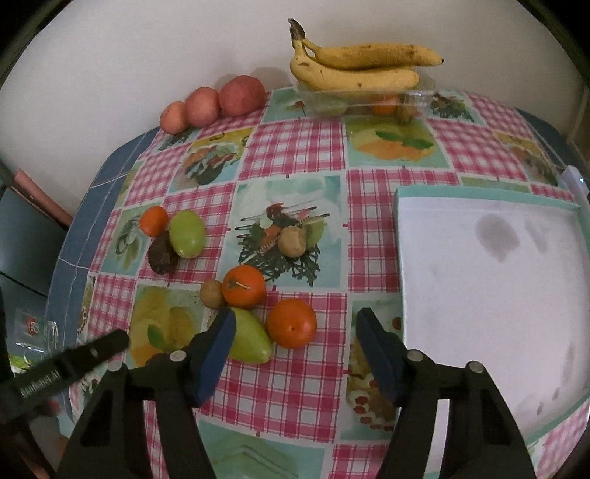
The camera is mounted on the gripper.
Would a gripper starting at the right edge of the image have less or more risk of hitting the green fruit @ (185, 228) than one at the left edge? Less
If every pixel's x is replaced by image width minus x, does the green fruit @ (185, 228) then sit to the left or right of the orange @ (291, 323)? Right
